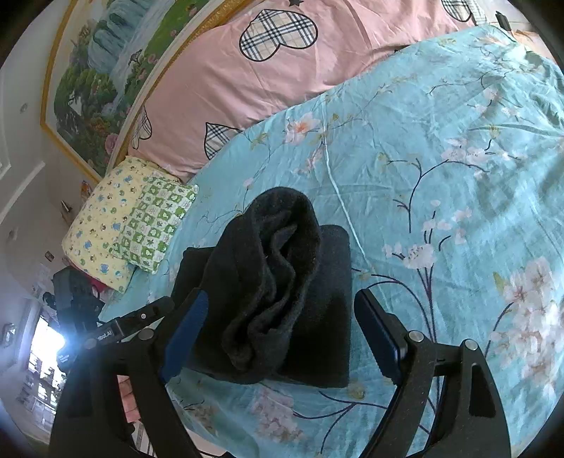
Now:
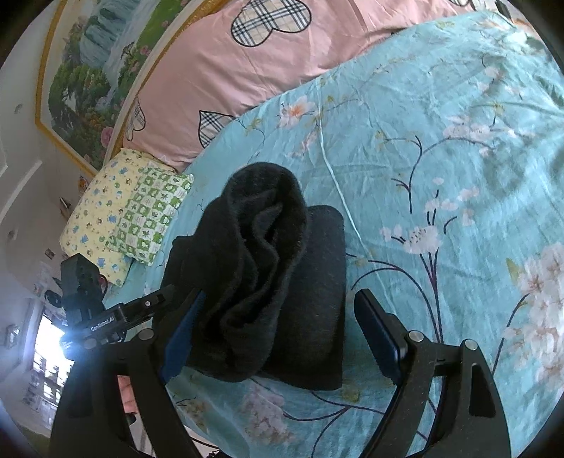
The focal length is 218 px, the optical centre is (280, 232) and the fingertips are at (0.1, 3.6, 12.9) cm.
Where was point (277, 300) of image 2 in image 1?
[296, 310]
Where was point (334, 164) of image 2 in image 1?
[339, 183]
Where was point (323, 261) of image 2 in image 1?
[332, 276]
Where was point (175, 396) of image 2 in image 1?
[182, 401]
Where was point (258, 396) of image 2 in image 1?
[267, 398]
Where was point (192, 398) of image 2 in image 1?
[199, 403]
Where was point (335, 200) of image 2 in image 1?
[340, 218]
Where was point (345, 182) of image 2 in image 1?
[350, 201]
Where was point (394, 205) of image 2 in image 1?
[395, 225]
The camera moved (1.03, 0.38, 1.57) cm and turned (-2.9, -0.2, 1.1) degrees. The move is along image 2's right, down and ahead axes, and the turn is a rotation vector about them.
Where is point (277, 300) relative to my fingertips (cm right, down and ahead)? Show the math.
Match in image 1: (296, 310)
Lens distortion: too large to triangulate
Depth: about 10.3 cm
Right of the camera = (x - centre x) * depth / focal length = (277 - 280) * 10.3 / 218 = -0.1 cm
Down from the camera = (y - centre y) * depth / focal length = (300 - 232) * 10.3 / 218 = 3.2 cm
From the fingertips = (right, down, depth) - fingertips = (-0.1, 3.2, 10.3) - (0.1, 3.6, 12.9) = (-0.2, -0.4, -2.6) cm
Would closing now pinch that exact spot? yes
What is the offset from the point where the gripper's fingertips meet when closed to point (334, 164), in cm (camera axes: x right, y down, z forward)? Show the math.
Match in image 1: (339, 183)
Lens distortion: small
Corrected for the turn = (339, 183) rotated by (2.9, 0.2, -1.1) degrees = (340, 170)
Shift in x = 340 - 334 = 6 px, too small to triangulate
Depth: about 23.3 cm
Right of the camera: about 6.2 cm
Down from the camera: about -7.7 cm
From the fingertips = (right, down, depth) - fingertips = (6.2, -7.7, 23.3) - (0.1, 3.6, 12.9) = (6.1, -11.3, 10.4) cm
Would closing now pinch that exact spot? no
